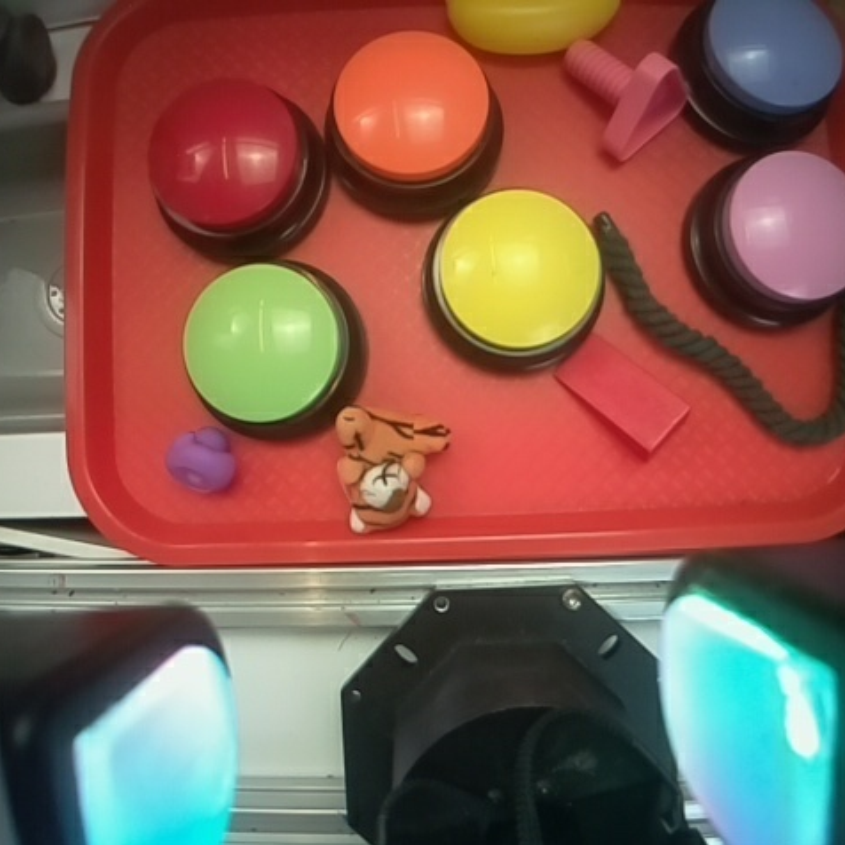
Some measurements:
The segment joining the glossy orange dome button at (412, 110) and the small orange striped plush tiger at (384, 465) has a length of 16.1 cm.
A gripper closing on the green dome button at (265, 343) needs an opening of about 7.6 cm.
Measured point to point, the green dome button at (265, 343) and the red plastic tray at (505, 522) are 13.6 cm apart.
